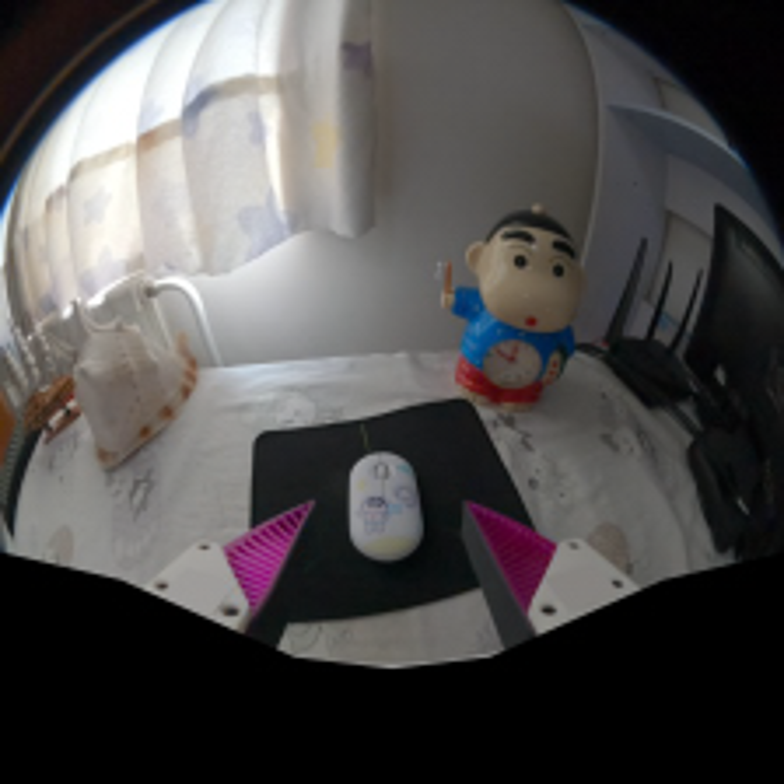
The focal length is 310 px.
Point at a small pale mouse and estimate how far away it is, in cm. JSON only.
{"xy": [386, 516], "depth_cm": 22.9}
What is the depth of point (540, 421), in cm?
33.8
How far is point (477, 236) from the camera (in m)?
0.538
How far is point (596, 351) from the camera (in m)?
0.434
